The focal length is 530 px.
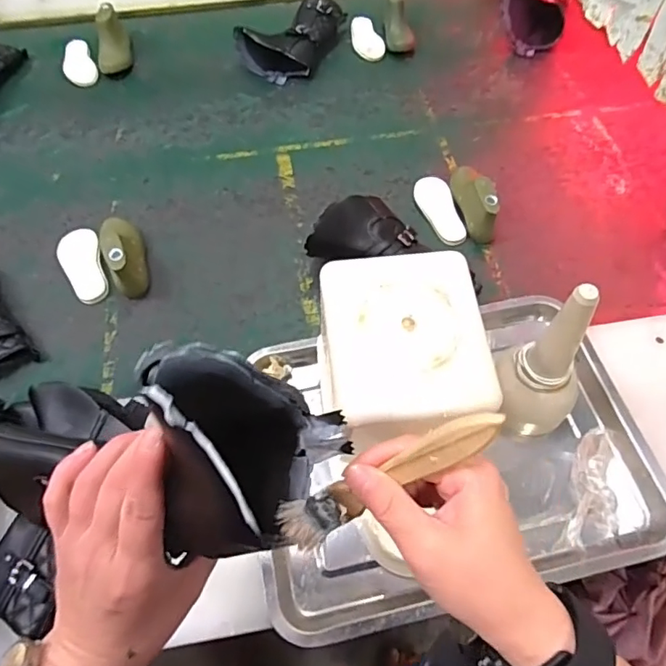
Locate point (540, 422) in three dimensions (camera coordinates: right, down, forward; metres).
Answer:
(0.210, 0.090, 0.530)

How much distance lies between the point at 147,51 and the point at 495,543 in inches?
42.29

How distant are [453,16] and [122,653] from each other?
1.157 metres

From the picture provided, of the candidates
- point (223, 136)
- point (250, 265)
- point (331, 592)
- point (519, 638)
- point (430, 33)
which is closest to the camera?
point (519, 638)

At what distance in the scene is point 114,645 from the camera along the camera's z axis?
264 millimetres

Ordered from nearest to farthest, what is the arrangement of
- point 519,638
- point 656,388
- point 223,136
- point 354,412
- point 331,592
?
point 519,638 < point 354,412 < point 331,592 < point 656,388 < point 223,136

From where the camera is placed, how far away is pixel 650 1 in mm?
670

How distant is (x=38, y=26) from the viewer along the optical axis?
3.363ft

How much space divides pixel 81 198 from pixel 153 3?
0.509m

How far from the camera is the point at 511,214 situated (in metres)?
0.765

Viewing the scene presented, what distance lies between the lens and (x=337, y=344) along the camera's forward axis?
1.380 feet

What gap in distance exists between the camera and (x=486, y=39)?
99.1cm

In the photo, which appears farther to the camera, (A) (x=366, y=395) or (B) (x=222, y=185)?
(B) (x=222, y=185)

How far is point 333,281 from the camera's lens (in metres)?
0.443

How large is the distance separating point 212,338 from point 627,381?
490mm

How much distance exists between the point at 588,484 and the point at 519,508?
2.74 inches

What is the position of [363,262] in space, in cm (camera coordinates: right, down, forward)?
(2.7, -6.0, 44.9)

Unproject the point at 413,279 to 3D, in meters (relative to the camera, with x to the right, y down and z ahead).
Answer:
(0.068, -0.045, 0.442)

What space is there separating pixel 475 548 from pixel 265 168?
2.334 feet

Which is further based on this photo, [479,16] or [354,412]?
[479,16]

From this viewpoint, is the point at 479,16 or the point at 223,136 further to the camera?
the point at 479,16

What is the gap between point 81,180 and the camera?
2.693ft

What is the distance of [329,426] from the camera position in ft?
0.936
